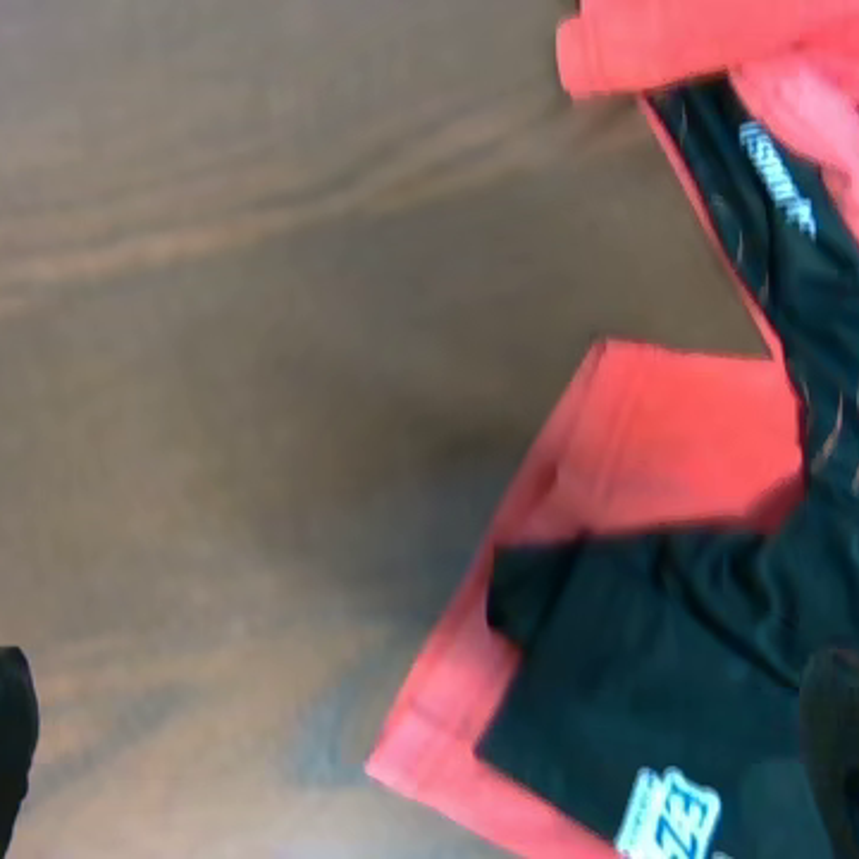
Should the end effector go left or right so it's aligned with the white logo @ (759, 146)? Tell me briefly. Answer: To reach the white logo @ (759, 146), the hand has to go right.
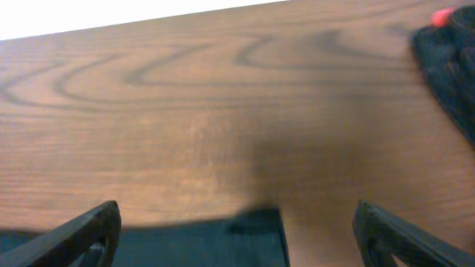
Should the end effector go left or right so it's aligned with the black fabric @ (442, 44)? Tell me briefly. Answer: To reach the black fabric @ (442, 44), the hand has to go right.
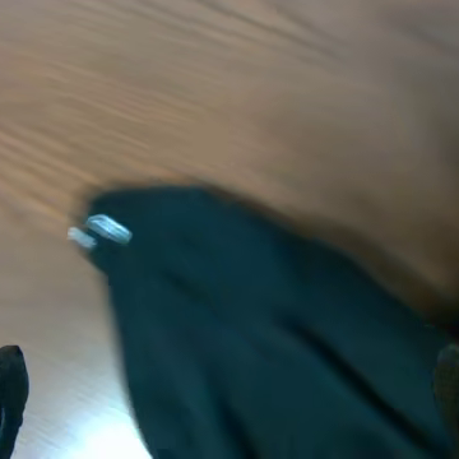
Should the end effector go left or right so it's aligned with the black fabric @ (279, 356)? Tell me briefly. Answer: To reach the black fabric @ (279, 356), the hand has to go right.
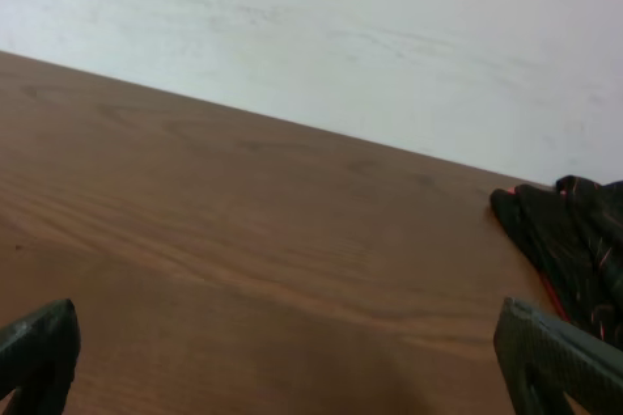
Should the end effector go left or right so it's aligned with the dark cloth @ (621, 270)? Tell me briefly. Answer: To reach the dark cloth @ (621, 270), the hand has to go right.
